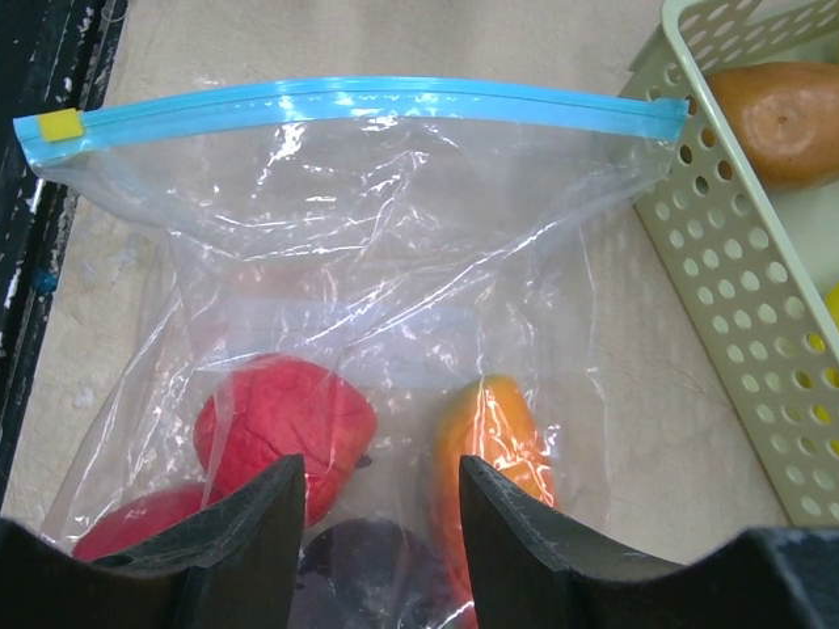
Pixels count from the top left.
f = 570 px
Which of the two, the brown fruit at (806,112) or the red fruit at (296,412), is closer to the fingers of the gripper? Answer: The red fruit
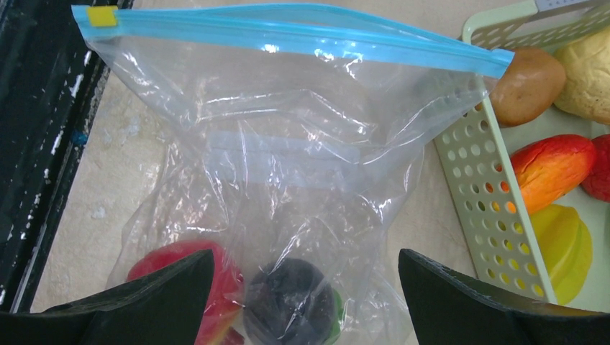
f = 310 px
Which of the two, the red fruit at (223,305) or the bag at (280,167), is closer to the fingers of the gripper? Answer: The red fruit
